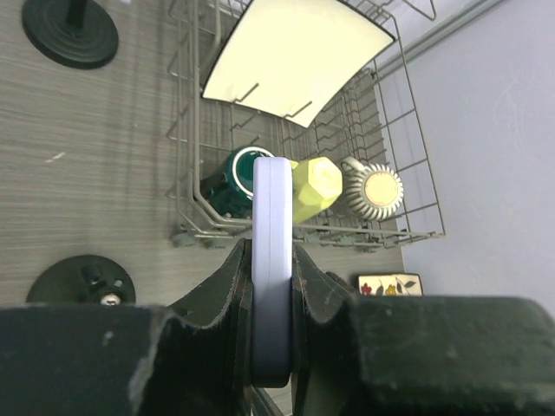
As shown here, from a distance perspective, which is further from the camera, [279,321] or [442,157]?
[442,157]

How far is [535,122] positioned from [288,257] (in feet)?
2.364

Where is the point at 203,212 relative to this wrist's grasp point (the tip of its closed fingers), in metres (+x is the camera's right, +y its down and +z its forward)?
(-0.076, -0.015, 0.212)

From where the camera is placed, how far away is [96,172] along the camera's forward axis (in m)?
0.436

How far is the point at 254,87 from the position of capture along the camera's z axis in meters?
0.518

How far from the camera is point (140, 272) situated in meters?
0.439

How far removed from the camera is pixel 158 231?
0.465 meters

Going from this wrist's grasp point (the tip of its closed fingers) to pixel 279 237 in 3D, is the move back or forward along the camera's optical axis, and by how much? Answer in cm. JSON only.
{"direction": "back", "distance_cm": 4.0}

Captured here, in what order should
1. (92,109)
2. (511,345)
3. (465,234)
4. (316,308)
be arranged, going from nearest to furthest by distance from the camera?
(511,345) < (316,308) < (92,109) < (465,234)

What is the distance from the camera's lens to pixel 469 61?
72.8 centimetres

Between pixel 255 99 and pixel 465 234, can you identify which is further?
pixel 465 234

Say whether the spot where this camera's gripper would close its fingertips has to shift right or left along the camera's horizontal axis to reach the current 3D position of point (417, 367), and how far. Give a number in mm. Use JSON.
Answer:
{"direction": "right", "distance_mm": 16}

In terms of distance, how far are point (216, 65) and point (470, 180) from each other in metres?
0.561

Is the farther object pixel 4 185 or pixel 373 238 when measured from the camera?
pixel 373 238

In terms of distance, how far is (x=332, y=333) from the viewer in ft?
0.142

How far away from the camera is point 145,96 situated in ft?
1.637

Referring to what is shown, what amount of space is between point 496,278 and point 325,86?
0.492 m

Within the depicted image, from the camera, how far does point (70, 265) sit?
383 millimetres

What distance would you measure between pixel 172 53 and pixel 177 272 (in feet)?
1.142

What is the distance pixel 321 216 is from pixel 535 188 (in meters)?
0.393

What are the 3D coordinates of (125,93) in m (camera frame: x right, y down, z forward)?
(-0.218, -0.167, 0.483)

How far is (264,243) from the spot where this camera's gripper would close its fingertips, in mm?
41

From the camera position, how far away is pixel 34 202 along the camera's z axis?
0.389 meters

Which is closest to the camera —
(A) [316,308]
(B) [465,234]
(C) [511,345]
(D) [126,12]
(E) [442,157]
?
(C) [511,345]

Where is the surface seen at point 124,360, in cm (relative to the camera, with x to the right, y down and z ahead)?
(-1.4, 1.4, 3.1)

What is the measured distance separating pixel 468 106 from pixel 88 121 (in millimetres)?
722

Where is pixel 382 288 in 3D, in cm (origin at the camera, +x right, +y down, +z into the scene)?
(21.2, 15.9, 68.8)
